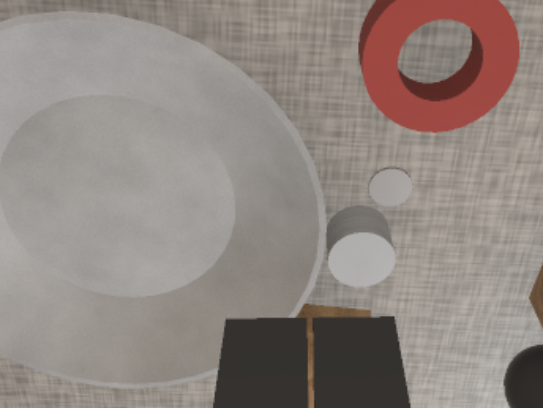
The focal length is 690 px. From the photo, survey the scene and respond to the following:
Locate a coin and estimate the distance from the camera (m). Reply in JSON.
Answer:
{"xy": [390, 187], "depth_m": 0.305}

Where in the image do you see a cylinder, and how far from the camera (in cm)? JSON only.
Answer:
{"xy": [360, 247], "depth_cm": 29.8}

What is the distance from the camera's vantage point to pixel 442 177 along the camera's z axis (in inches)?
11.99

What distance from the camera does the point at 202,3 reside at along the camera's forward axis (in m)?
0.268

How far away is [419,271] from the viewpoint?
0.331 meters

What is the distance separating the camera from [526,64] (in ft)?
0.906

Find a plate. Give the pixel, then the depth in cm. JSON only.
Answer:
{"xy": [98, 196], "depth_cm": 31.0}

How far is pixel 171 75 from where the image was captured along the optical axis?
0.883 feet

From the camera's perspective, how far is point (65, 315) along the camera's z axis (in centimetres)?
33.8

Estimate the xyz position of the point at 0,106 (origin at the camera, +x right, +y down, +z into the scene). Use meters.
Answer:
(-0.110, -0.039, 0.284)

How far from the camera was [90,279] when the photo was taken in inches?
13.16

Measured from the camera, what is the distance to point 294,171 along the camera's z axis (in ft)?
0.923
